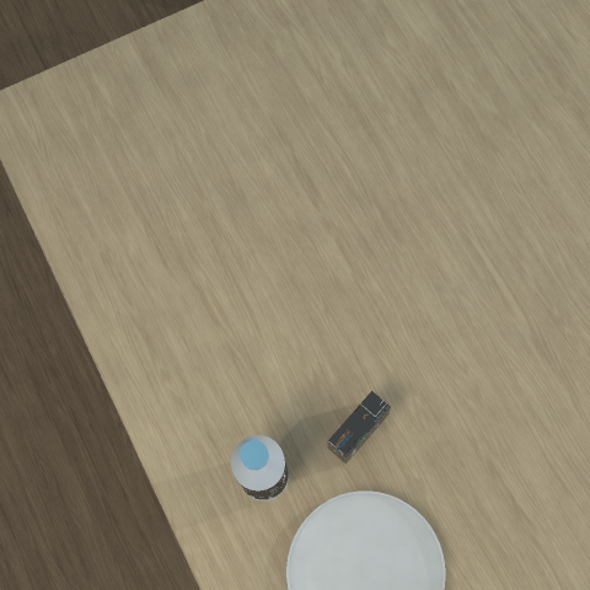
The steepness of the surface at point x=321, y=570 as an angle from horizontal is 0°.
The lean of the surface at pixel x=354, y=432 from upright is 90°.
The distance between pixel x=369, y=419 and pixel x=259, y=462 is 7.4 in.
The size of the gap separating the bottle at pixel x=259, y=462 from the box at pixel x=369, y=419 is 2.2 in.
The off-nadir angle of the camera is 18°.
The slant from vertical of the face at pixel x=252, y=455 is 90°.
